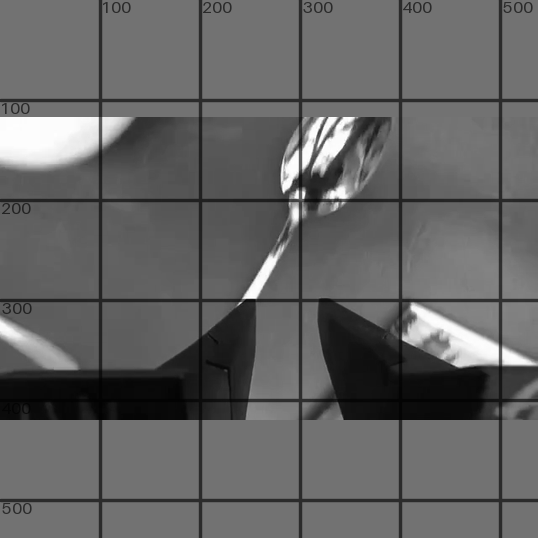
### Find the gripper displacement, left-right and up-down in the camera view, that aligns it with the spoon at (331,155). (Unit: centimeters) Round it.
Go 2 cm to the right and 6 cm up.

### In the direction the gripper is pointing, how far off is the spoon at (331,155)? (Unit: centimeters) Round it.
2 cm more.

